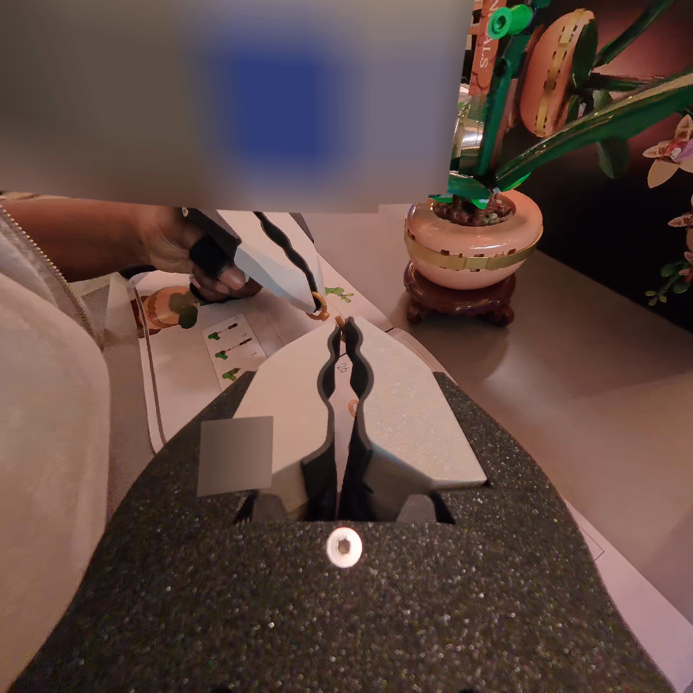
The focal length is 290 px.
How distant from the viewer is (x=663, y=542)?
0.12 meters

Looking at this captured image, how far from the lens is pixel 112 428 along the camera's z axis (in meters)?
0.19

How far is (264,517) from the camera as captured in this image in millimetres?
56

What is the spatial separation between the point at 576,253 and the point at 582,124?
14.6 cm

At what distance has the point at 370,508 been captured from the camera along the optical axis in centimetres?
14.4

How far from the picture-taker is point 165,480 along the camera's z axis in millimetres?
63

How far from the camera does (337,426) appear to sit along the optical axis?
0.572ft

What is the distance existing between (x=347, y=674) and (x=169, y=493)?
0.04m

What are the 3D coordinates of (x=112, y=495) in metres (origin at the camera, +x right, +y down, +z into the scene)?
(-0.132, 0.084, 0.164)

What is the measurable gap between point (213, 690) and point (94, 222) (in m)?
0.27

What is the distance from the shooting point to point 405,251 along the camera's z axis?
28.2cm

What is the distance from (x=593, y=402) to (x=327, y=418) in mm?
173

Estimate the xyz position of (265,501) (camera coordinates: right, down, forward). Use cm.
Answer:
(-1.7, 3.1, 5.9)

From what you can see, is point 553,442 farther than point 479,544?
Yes

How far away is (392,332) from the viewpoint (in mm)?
216

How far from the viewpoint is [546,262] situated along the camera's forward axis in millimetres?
249

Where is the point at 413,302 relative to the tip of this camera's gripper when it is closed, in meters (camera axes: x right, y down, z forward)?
(0.052, -0.022, 0.073)

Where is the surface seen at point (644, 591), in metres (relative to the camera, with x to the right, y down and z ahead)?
(0.119, 0.098, 0.116)

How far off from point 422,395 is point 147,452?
0.584ft

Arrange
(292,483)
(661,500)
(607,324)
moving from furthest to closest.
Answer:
(607,324)
(661,500)
(292,483)

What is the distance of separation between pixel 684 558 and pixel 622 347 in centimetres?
11.7

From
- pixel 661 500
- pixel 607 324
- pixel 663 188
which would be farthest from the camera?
pixel 607 324

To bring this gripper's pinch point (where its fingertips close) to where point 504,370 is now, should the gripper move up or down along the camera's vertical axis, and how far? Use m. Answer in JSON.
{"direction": "down", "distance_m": 0.026}

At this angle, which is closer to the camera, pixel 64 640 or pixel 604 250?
pixel 64 640

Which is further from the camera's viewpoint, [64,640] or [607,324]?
[607,324]

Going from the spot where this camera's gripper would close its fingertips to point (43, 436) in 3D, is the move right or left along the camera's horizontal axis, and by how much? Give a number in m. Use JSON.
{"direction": "left", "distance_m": 0.141}

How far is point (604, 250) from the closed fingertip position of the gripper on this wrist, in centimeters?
21.2
